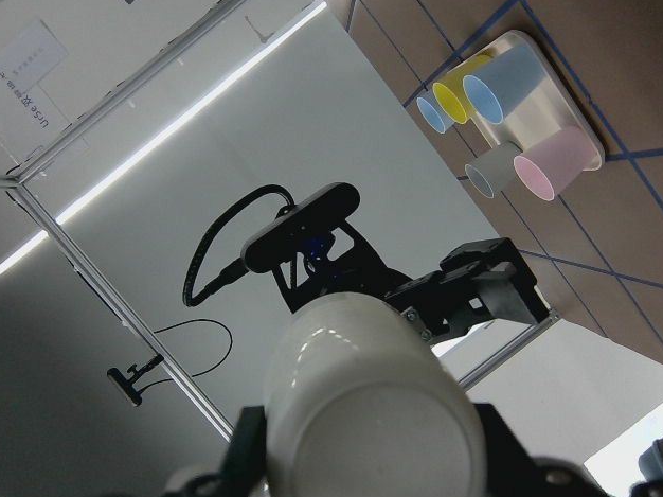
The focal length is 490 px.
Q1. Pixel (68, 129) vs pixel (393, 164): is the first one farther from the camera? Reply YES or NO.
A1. NO.

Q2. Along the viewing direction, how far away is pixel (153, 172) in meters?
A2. The depth is 2.47 meters.

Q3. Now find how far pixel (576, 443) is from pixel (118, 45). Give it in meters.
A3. About 3.11 meters, straight-line.

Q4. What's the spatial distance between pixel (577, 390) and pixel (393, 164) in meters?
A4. approx 1.53 meters

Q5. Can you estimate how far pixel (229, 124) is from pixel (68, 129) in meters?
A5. About 1.27 meters, straight-line.

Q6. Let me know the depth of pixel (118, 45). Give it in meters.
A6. Estimated at 2.39 meters.

